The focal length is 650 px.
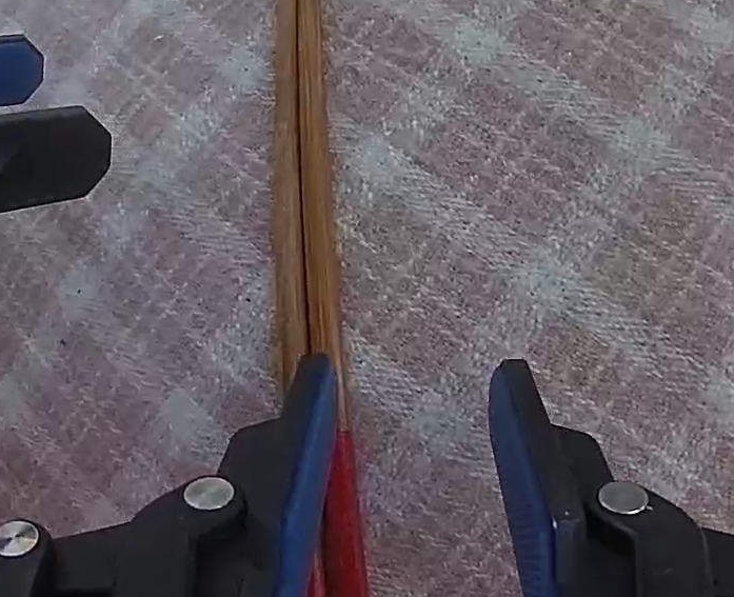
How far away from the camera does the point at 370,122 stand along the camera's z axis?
0.155m

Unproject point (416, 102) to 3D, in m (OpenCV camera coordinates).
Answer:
(0.012, -0.048, 0.153)

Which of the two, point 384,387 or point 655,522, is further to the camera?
point 384,387

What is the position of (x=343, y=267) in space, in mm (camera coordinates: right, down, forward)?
(-5, -7, 152)

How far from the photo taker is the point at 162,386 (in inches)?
6.24

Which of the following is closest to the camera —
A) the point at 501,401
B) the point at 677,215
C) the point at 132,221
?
the point at 501,401

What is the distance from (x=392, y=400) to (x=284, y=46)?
0.310 feet

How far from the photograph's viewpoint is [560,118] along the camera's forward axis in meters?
0.144

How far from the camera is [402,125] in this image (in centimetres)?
15.3

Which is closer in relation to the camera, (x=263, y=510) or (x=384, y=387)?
(x=263, y=510)

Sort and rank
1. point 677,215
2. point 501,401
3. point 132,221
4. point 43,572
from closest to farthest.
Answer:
point 43,572 → point 501,401 → point 677,215 → point 132,221

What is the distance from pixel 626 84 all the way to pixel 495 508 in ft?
0.339

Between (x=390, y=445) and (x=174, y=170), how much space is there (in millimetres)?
91

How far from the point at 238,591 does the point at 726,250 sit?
121mm

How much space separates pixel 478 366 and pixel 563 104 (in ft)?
0.213

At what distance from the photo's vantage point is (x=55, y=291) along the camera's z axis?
0.171 m

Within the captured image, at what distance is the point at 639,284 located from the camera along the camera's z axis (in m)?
0.135

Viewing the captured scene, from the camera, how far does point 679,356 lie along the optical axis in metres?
0.130

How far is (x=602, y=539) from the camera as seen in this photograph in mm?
77

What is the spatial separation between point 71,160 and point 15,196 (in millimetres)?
14

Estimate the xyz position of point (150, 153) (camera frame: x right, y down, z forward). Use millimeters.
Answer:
(-61, -39, 169)

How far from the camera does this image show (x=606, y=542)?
0.077 metres
